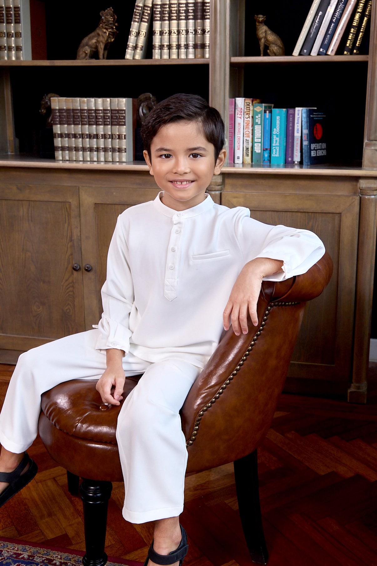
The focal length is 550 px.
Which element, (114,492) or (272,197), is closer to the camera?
(114,492)

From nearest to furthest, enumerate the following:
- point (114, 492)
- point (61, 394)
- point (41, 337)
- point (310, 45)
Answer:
point (61, 394) → point (114, 492) → point (310, 45) → point (41, 337)

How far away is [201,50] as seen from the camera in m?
2.05

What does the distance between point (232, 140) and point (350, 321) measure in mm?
801

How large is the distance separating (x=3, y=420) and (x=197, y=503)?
0.58 m

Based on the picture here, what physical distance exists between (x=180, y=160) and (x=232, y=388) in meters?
0.52

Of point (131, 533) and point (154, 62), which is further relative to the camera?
point (154, 62)

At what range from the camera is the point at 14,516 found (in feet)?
4.82

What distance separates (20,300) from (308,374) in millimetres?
1223

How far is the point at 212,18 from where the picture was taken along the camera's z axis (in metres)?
1.92

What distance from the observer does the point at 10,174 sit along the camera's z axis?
2227 mm

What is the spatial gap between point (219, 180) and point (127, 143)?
1.44 ft

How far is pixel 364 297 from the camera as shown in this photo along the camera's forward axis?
1.95 m

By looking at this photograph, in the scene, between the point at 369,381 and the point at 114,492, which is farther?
the point at 369,381

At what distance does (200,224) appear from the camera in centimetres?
134

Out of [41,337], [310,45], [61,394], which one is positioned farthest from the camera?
[41,337]

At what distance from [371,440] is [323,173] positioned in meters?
0.91

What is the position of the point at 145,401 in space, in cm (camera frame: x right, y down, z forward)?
(-8, 23, 106)

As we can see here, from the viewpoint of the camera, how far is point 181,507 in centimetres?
105

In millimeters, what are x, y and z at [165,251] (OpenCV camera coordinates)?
(-56, -76, 1339)

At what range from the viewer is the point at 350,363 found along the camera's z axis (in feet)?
6.68

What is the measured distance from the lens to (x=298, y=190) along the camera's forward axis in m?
1.94

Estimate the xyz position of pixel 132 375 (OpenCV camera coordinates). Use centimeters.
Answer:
(-14, 23, 135)
